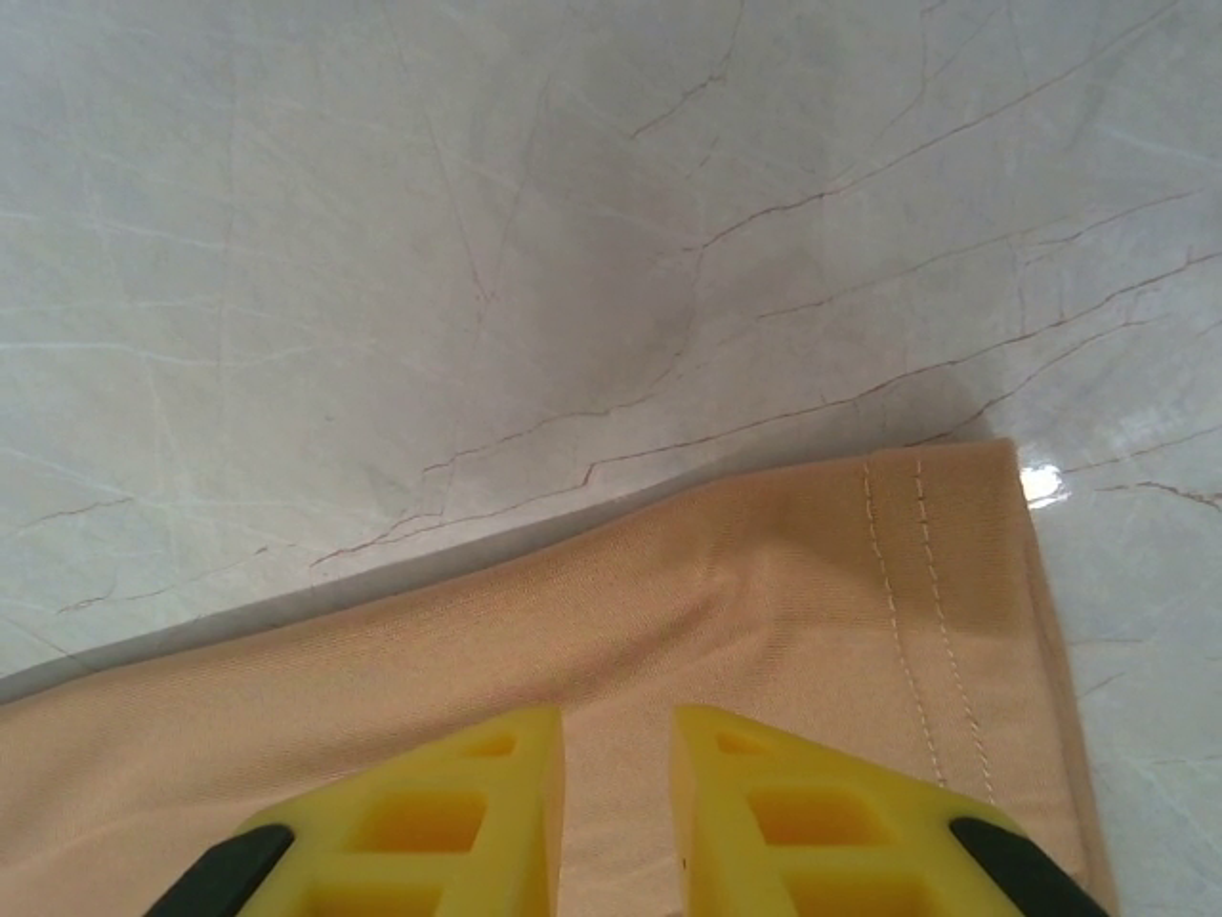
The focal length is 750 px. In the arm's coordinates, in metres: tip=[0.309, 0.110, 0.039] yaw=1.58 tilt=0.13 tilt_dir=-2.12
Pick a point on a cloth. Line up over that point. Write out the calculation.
Cloth: at (860, 606)
Spot straight below the gripper: (632, 620)
Error right in the picture ≈ 0.033 m
Error up in the picture ≈ 0.006 m
Picture right, in the arm's axes = (cos(yaw), sin(yaw)) = (cos(1.58), sin(1.58)) = (-0.009, 1.000)
Picture up, in the arm's axes = (-sin(yaw), cos(yaw)) = (-1.000, -0.009)
Move = error right × picture right + error up × picture up = 0.033 × (-0.009, 1.000) + 0.006 × (-1.000, -0.009) = (-0.006, 0.033) m
Target = tip + move = (0.309, 0.110) + (-0.006, 0.033) = (0.303, 0.143) m
Distance to move = √((-0.006)² + 0.033²) = 0.034 m
Lined up to begin with (within 0.02 m)? 0.034 ≥ 0.02, so no
